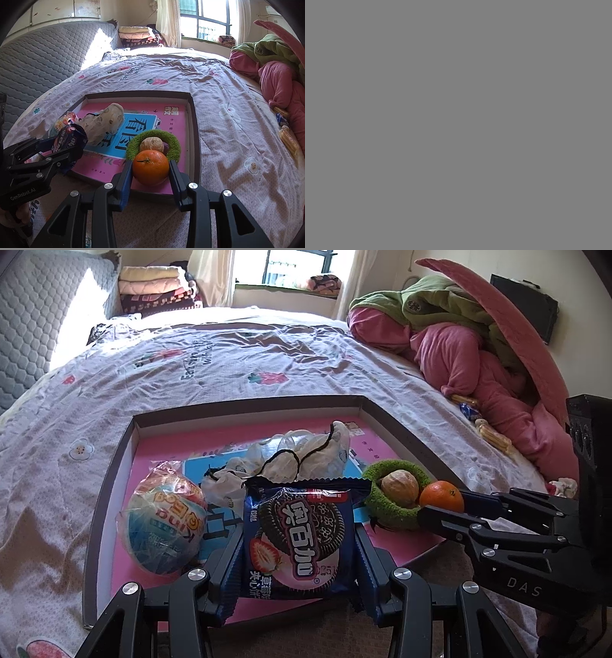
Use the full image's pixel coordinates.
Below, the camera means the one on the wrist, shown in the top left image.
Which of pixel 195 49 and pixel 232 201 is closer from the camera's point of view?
pixel 232 201

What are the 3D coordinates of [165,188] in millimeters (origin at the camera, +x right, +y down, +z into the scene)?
(17, 65, 128)

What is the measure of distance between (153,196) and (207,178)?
0.077 m

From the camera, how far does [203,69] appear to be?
0.470m

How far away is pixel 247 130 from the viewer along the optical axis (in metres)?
0.199

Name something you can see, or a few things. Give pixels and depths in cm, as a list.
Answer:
- green fuzzy bowl [174, 149]: 14.6 cm

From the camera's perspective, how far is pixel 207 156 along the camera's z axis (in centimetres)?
16.1

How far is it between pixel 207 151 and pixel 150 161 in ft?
0.365

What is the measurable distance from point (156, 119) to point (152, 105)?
0.053 metres

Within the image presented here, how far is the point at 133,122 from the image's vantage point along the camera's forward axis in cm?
23.0

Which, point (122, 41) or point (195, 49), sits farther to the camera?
point (195, 49)

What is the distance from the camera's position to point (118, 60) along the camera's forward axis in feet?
2.260

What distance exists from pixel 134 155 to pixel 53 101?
47.8 centimetres

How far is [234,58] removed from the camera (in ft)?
1.731

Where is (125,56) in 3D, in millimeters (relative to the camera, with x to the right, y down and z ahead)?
(-201, -605, 766)

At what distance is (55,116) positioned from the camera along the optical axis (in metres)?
0.276

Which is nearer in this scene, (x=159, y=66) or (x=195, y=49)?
(x=159, y=66)

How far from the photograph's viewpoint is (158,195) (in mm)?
101
